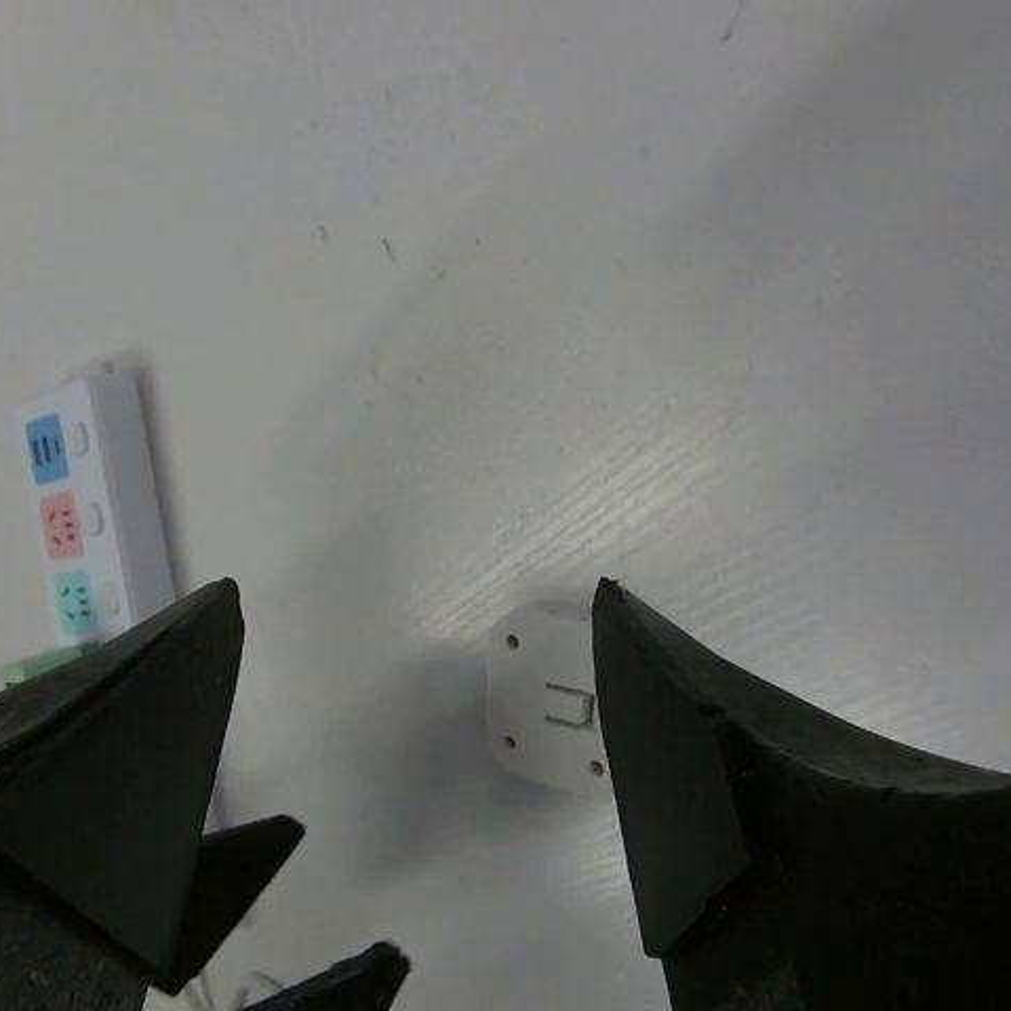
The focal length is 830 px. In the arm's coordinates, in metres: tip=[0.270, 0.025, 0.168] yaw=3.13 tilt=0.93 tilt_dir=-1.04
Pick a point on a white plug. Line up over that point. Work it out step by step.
White plug: pixel (544, 736)
Spot straight below the gripper: (706, 508)
Error right in the image ≈ -0.051 m
Error up in the image ≈ -0.087 m
Image right, in the arm's axes = (cos(yaw), sin(yaw)) = (cos(3.13), sin(3.13)) = (-1.000, 0.012)
Image up, in the arm's axes = (-sin(yaw), cos(yaw)) = (-0.012, -1.000)
Move = error right × image right + error up × image up = -0.051 × (-1.000, 0.012) + (-0.087) × (-0.012, -1.000) = (0.052, 0.086) m
Goal = tip + move = (0.270, 0.025) + (0.052, 0.086) = (0.322, 0.111) m
Distance to move = √(0.052² + 0.086²) = 0.100 m
Lined up to begin with (within 0.02 m)? 0.100 ≥ 0.02, so no
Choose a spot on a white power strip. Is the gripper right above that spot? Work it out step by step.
White power strip: pixel (85, 443)
Spot straight below the gripper: (706, 508)
Error right in the image ≈ -0.303 m
Error up in the image ≈ 0.016 m
Image right, in the arm's axes = (cos(yaw), sin(yaw)) = (cos(3.13), sin(3.13)) = (-1.000, 0.012)
Image up, in the arm's axes = (-sin(yaw), cos(yaw)) = (-0.012, -1.000)
Move = error right × image right + error up × image up = -0.303 × (-1.000, 0.012) + 0.016 × (-0.012, -1.000) = (0.303, -0.020) m
Goal = tip + move = (0.270, 0.025) + (0.303, -0.020) = (0.573, 0.005) m
Distance to move = √(0.303² + (-0.020)²) = 0.304 m
Lined up (within 0.02 m)? 0.304 ≥ 0.02, so no
